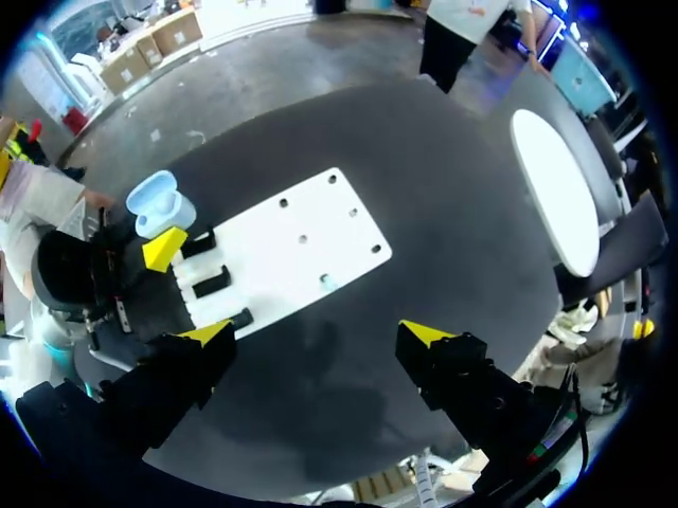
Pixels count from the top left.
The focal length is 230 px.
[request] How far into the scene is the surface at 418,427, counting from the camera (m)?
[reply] The surface at 418,427 is at a depth of 0.24 metres.
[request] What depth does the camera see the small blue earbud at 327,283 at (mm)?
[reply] The estimated depth of the small blue earbud at 327,283 from the camera is 288 millimetres.
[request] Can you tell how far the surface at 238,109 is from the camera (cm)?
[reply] Measured from the camera, the surface at 238,109 is 127 centimetres away.
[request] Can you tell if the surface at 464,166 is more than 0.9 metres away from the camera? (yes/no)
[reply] no
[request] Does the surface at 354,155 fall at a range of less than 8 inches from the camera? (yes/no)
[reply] no
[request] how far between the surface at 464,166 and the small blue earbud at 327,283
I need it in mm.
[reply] In the real scene, the surface at 464,166 and the small blue earbud at 327,283 are separated by 337 millimetres, point to point.
